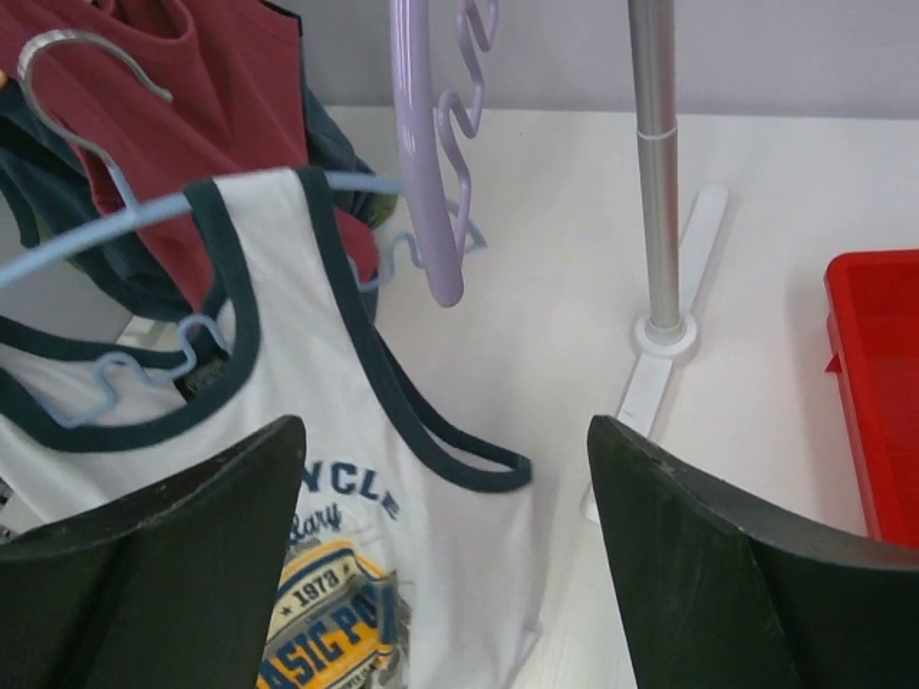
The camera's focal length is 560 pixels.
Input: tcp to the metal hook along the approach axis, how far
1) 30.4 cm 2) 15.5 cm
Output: 1
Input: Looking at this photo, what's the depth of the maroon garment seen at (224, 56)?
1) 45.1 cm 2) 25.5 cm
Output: 1
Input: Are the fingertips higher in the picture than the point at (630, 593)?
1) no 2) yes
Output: 2
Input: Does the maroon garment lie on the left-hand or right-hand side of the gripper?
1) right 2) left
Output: 2
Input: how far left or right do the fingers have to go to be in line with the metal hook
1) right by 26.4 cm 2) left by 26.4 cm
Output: 2
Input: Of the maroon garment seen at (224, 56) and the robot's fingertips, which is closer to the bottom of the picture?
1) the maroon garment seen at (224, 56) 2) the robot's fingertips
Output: 2
